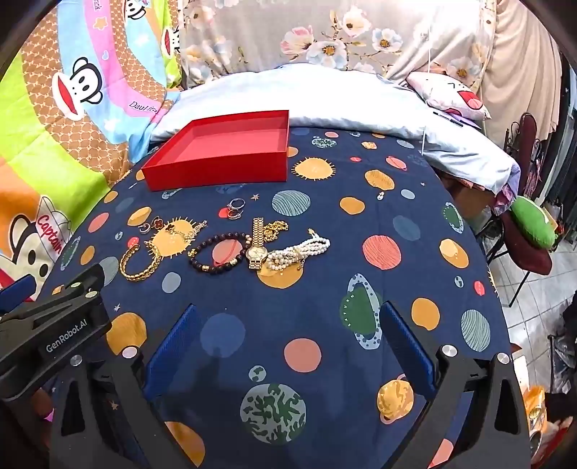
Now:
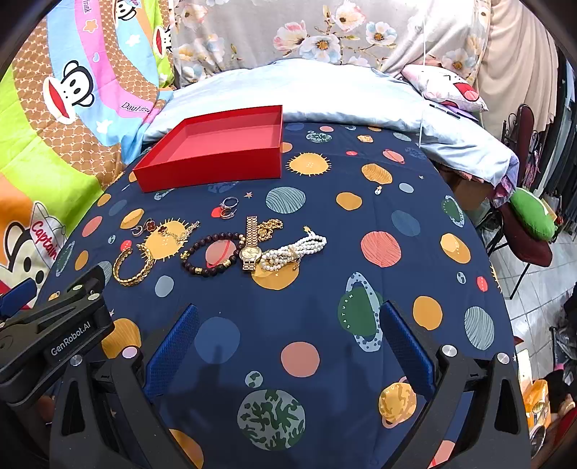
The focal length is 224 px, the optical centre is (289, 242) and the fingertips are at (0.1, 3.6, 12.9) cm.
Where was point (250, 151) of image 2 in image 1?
[256, 154]
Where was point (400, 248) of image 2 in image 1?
[400, 252]
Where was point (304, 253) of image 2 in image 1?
[308, 254]
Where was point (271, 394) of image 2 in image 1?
[273, 388]
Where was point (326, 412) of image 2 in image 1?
[327, 407]
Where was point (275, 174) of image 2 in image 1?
[281, 177]
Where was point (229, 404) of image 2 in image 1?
[232, 398]
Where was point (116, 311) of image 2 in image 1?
[122, 306]
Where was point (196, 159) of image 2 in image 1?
[203, 160]
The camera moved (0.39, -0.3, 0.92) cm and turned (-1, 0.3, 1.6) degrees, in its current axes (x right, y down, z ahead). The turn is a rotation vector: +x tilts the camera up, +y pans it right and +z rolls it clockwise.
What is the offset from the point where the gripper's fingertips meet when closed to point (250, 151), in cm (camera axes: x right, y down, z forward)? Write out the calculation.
Same point in image 1: (256, 154)
Lens distortion: small
With the camera's turn undone = (256, 154) rotated by (1, -0.3, -1.6) degrees = (252, 150)
Parallax in x = 252 - 250 = 2 px, too small to triangulate
Depth ≈ 27.6 cm
Right of the camera ≈ -5.2 cm
Down from the camera ≈ -12.1 cm
From the fingertips = (right, down, depth) - fingertips = (-5.2, -12.1, 27.6) - (0.1, 3.6, 12.9) = (-5.3, -15.7, 14.7) cm
Would closing now pinch that exact spot? no
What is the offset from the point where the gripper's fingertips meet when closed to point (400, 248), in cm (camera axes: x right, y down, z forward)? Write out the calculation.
Same point in image 1: (400, 252)
Lens distortion: small
With the camera's turn undone = (400, 252) rotated by (1, -0.3, -1.6) degrees = (399, 245)
Parallax in y = 245 - 248 = -3 px, too small to triangulate
Depth ≈ 22.5 cm
Right of the camera ≈ 12.2 cm
Down from the camera ≈ 0.6 cm
From the fingertips = (right, down, depth) - fingertips = (12.2, 0.6, 22.5) - (0.1, 3.6, 12.9) = (12.1, -3.0, 9.6) cm
Would closing now pinch that exact spot? no
